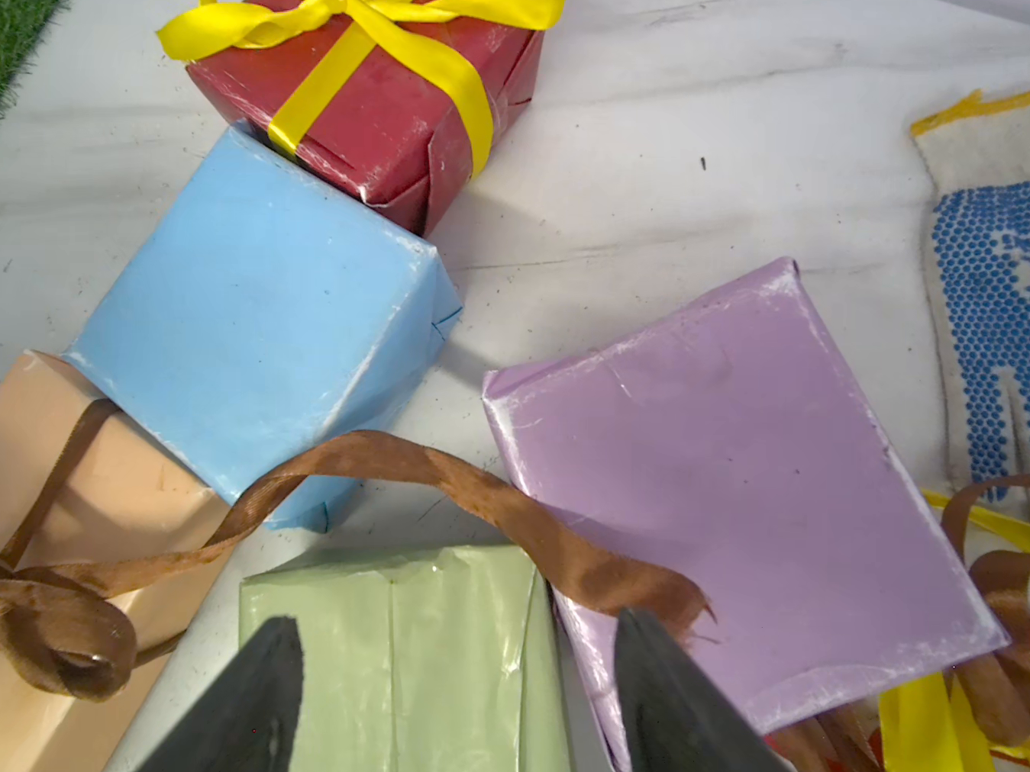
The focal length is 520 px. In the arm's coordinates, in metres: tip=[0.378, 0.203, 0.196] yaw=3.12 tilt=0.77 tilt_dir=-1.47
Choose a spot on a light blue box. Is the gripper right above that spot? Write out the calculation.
Light blue box: at (267, 323)
Spot straight below the gripper: (485, 579)
Gap right in the image ≈ -0.093 m
Gap up in the image ≈ 0.097 m
Image right, in the arm's axes = (cos(yaw), sin(yaw)) = (cos(3.12), sin(3.12)) = (-1.000, 0.022)
Image up, in the arm's axes = (-sin(yaw), cos(yaw)) = (-0.022, -1.000)
Move = gap right × image right + gap up × image up = -0.093 × (-1.000, 0.022) + 0.097 × (-0.022, -1.000) = (0.091, -0.099) m
Target = tip + move = (0.378, 0.203) + (0.091, -0.099) = (0.469, 0.104) m
Length of the move = √(0.091² + (-0.099)²) = 0.134 m
Lined up (within 0.02 m)? 0.134 ≥ 0.02, so no
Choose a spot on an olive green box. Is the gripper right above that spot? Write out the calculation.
Olive green box: at (401, 665)
Spot straight below the gripper: (485, 579)
Gap right in the image ≈ -0.032 m
Gap up in the image ≈ -0.029 m
Image right, in the arm's axes = (cos(yaw), sin(yaw)) = (cos(3.12), sin(3.12)) = (-1.000, 0.022)
Image up, in the arm's axes = (-sin(yaw), cos(yaw)) = (-0.022, -1.000)
Move = gap right × image right + gap up × image up = -0.032 × (-1.000, 0.022) + (-0.029) × (-0.022, -1.000) = (0.033, 0.028) m
Target = tip + move = (0.378, 0.203) + (0.033, 0.028) = (0.411, 0.231) m
Length of the move = √(0.033² + 0.028²) = 0.043 m
Lined up (within 0.02 m)? 0.043 ≥ 0.02, so no
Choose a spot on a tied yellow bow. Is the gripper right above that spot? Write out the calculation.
Tied yellow bow: at (362, 7)
Spot straight below the gripper: (485, 579)
Gap right in the image ≈ -0.055 m
Gap up in the image ≈ 0.244 m
Image right, in the arm's axes = (cos(yaw), sin(yaw)) = (cos(3.12), sin(3.12)) = (-1.000, 0.022)
Image up, in the arm's axes = (-sin(yaw), cos(yaw)) = (-0.022, -1.000)
Move = gap right × image right + gap up × image up = -0.055 × (-1.000, 0.022) + 0.244 × (-0.022, -1.000) = (0.050, -0.245) m
Target = tip + move = (0.378, 0.203) + (0.050, -0.245) = (0.428, -0.042) m
Length of the move = √(0.050² + (-0.245)²) = 0.250 m
Lined up (within 0.02 m)? 0.250 ≥ 0.02, so no
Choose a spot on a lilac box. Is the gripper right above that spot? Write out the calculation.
Lilac box: at (735, 474)
Spot straight below the gripper: (485, 579)
Gap right in the image ≈ 0.091 m
Gap up in the image ≈ 0.036 m
Image right, in the arm's axes = (cos(yaw), sin(yaw)) = (cos(3.12), sin(3.12)) = (-1.000, 0.022)
Image up, in the arm's axes = (-sin(yaw), cos(yaw)) = (-0.022, -1.000)
Move = gap right × image right + gap up × image up = 0.091 × (-1.000, 0.022) + 0.036 × (-0.022, -1.000) = (-0.092, -0.034) m
Target = tip + move = (0.378, 0.203) + (-0.092, -0.034) = (0.286, 0.169) m
Length of the move = √((-0.092)² + (-0.034)²) = 0.098 m
Lined up (within 0.02 m)? 0.098 ≥ 0.02, so no
